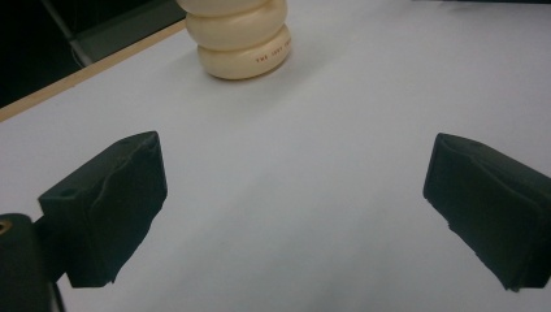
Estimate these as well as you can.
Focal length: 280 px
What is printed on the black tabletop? The tabletop is white and looks plain
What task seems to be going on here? Possibly reaching for the cream ridged object
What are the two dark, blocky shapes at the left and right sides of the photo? Fingers of the gripper
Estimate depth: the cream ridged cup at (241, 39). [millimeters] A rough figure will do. about 257 millimetres
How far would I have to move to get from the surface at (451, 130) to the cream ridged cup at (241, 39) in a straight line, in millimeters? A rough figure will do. about 189 millimetres
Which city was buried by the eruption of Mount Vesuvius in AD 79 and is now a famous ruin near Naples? The city was Pompeii.
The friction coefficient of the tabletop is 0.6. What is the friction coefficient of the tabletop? The tabletop's friction coefficient is 0.6.
